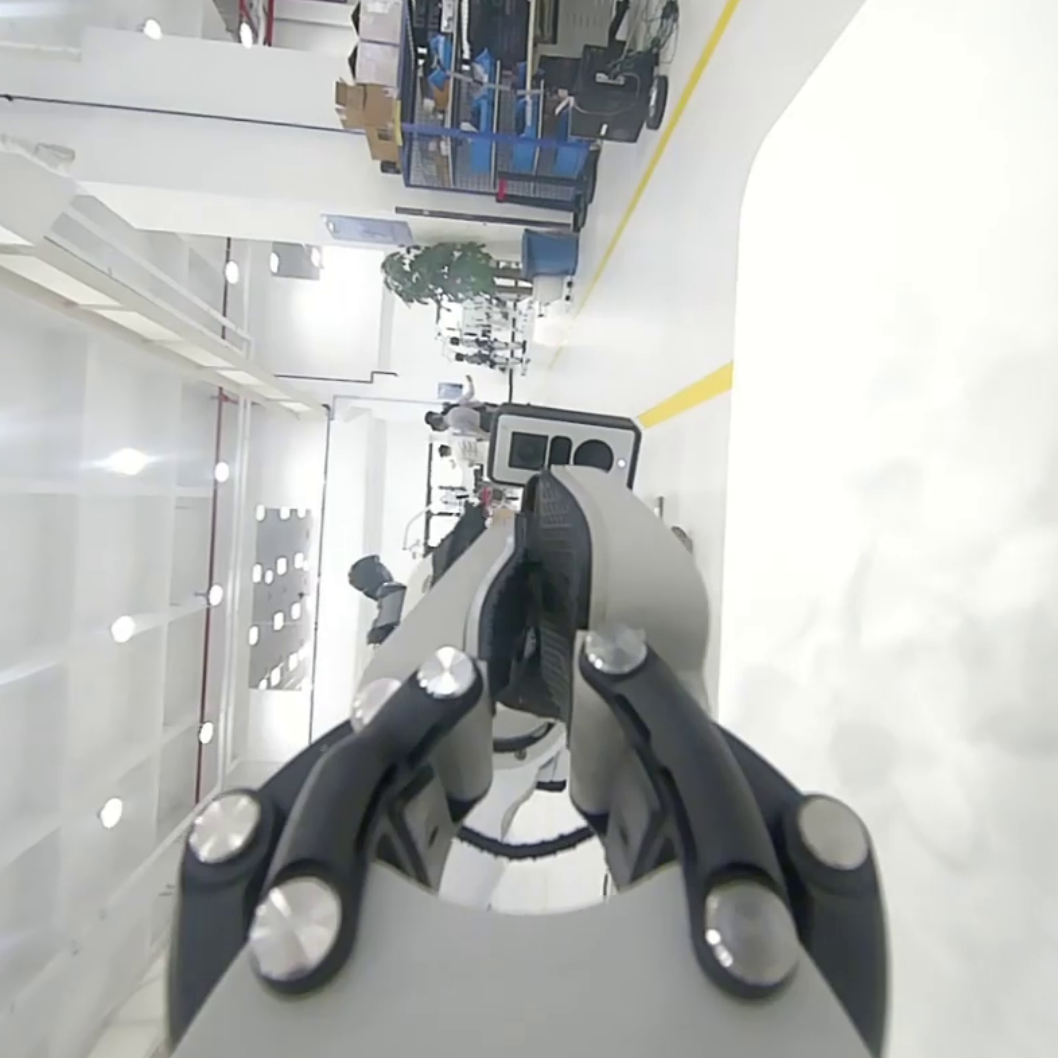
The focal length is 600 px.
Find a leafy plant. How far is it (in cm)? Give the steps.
Pixel: (436, 276)
Opposite edges: (387, 284), (498, 266)
Apparent span = √((498 − 387)² + (284 − 266)²) = 112 px
Real span ≈ 111.8 cm
Depth = focal length × real span / apparent span = 600 × 111.8 / 112 = 598.9 cm
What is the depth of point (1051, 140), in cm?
23.4
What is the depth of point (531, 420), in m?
0.26
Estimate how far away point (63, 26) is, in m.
4.59
